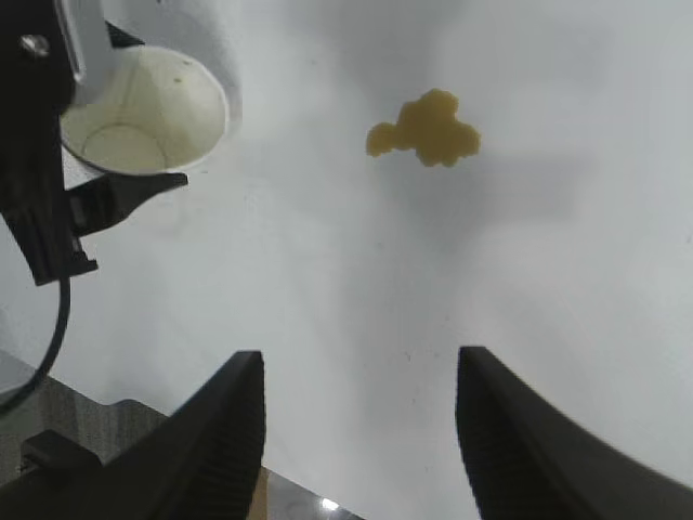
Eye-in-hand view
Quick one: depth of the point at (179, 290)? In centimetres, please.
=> Looks like 40.8 centimetres.
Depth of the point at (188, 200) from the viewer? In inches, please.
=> Maybe 15.5 inches.
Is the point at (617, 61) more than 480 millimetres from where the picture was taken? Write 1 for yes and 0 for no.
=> 0
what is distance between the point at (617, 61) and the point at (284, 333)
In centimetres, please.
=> About 24.2 centimetres.
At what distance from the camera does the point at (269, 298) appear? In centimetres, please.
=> I'd say 36.7 centimetres.
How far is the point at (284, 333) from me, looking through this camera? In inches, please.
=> The camera is 14.3 inches from the point at (284, 333).
